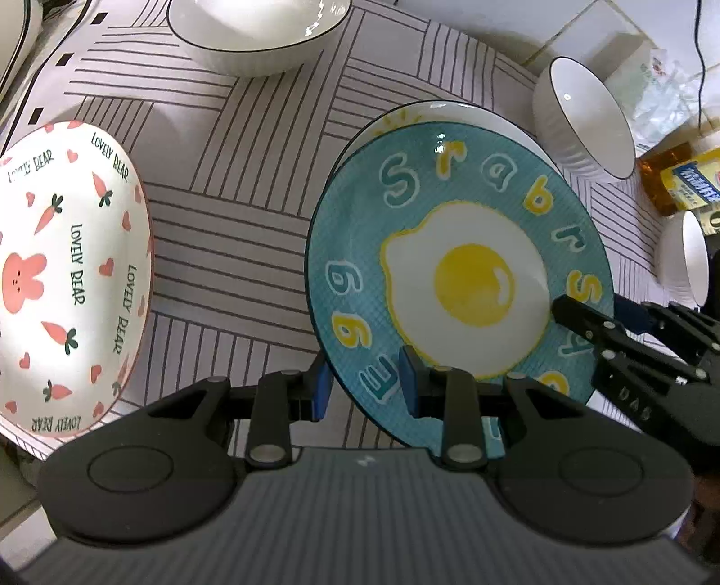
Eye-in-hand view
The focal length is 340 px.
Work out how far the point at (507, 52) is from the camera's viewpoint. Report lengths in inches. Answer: 10.7 in
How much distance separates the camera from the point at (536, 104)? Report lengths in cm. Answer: 23.1 cm
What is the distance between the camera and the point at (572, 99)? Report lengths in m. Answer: 0.243 m
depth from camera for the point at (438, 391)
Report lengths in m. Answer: 0.100 m
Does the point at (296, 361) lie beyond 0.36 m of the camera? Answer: no
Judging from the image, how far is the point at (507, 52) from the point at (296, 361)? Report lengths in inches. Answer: 14.0 in
